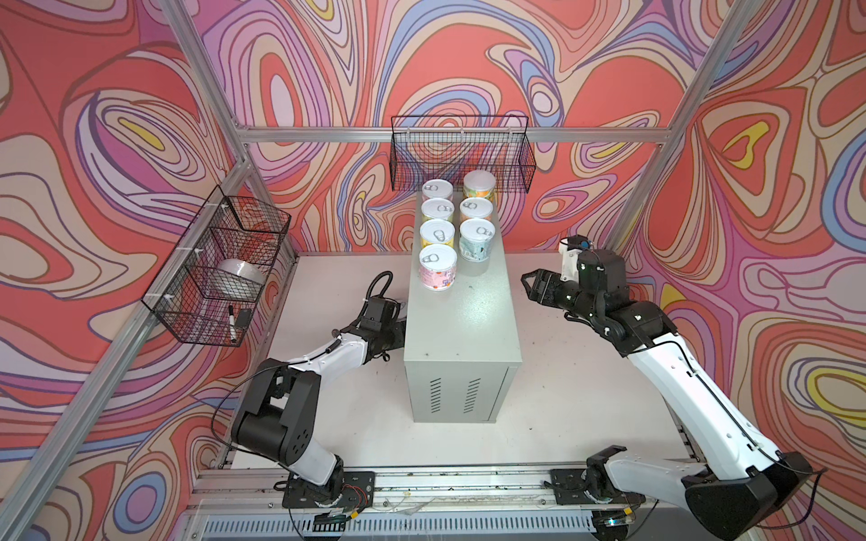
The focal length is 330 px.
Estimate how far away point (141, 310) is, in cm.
61.1
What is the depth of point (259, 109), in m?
0.879
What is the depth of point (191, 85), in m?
0.768
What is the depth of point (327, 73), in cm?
82.8
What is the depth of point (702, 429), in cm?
40.0
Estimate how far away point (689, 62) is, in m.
0.812
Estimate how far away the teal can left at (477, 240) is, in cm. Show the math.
Actual size: about 10.2 cm
Opposite edges: (477, 217), (477, 262)
Size in the image = 262 - 217 = 45 px
Distance from the camera = focal length * actual size / size in the image = 330 * 10.2 / 45 = 74.8 cm
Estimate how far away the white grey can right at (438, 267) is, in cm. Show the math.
Actual size: about 7.3 cm
Opposite edges: (419, 267), (457, 267)
Size in the image = 457 - 419 = 38 px
Distance from the camera = focal length * actual size / size in the image = 330 * 7.3 / 38 = 63.4 cm
